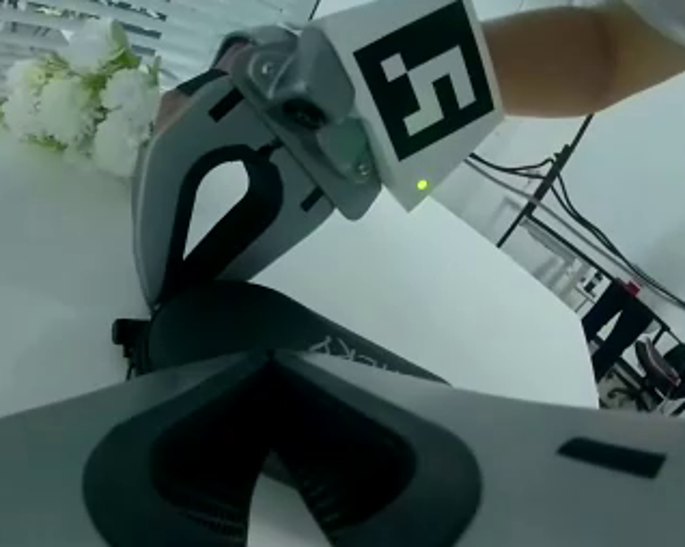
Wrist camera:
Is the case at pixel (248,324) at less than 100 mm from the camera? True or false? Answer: false
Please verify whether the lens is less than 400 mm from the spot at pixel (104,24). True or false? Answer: true
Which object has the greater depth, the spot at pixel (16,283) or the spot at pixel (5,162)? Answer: spot at pixel (5,162)
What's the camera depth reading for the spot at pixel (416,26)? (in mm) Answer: 110
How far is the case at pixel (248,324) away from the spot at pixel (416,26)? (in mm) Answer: 147
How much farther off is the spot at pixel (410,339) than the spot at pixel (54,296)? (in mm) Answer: 151
